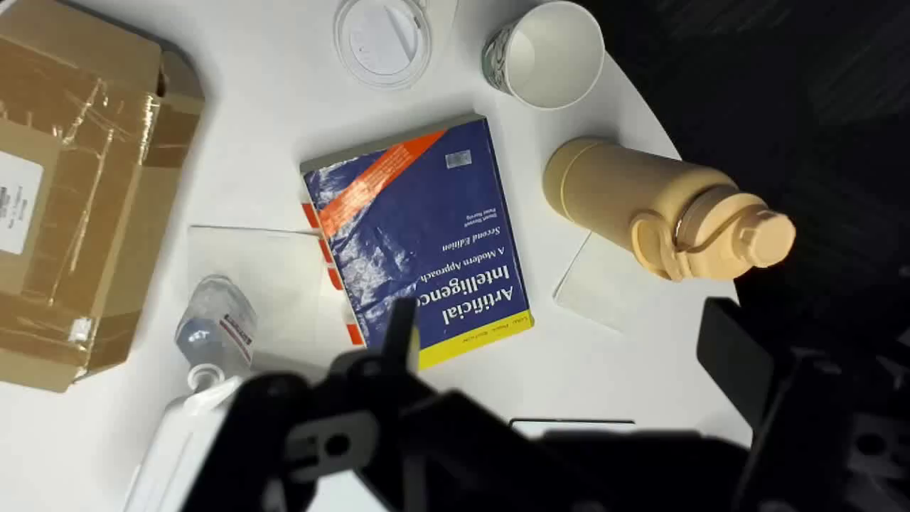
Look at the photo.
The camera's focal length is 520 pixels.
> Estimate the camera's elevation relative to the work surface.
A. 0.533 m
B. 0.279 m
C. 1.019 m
A. 0.533 m
